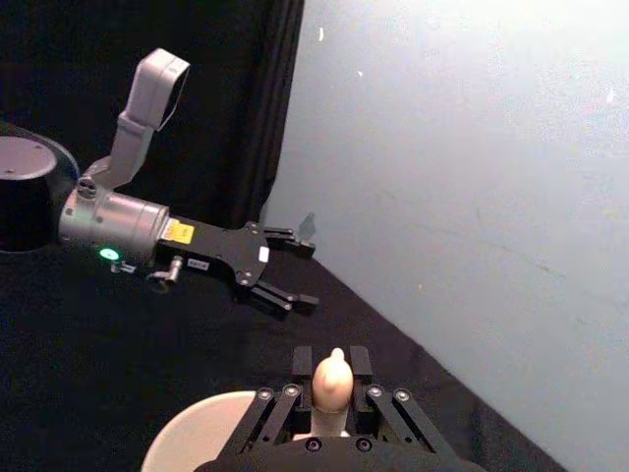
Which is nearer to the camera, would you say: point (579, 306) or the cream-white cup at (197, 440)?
cream-white cup at (197, 440)

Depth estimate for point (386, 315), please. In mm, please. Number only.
620

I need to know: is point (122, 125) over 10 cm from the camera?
Yes

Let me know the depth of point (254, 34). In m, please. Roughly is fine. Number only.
0.89

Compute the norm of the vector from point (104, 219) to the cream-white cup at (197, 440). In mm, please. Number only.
184

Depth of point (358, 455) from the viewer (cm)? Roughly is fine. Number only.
9

